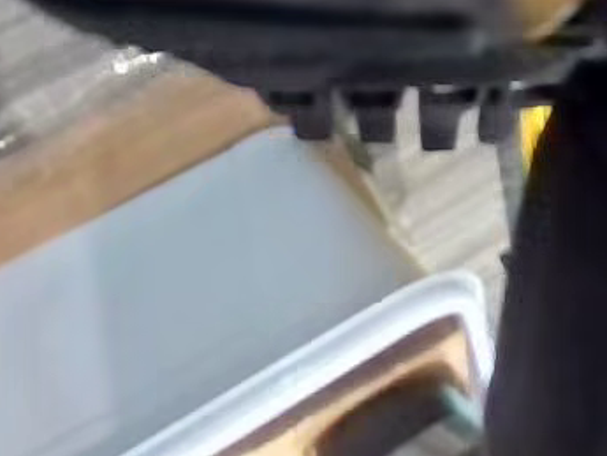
Prompt: From where this photo was taken, how far away is the spot at pixel (109, 372) in millimeters?
Response: 463 mm

Prompt: The spot at pixel (567, 164) and the spot at pixel (30, 319): which one is nearer to the camera?
Response: The spot at pixel (567, 164)

Prompt: camera distance: the spot at pixel (259, 282) less than the spot at pixel (562, 323)? Write 1 for yes and 0 for no.
Response: 0

Prompt: What's the range from the camera to the spot at pixel (108, 448) in millimeters?
Response: 420 mm

Prompt: What depth would a depth sensor at the camera report for the spot at pixel (363, 226) in millimeters?
Response: 437 mm

Prompt: The spot at pixel (108, 448) and the spot at pixel (30, 319): distance in millimeters?
Response: 182 mm

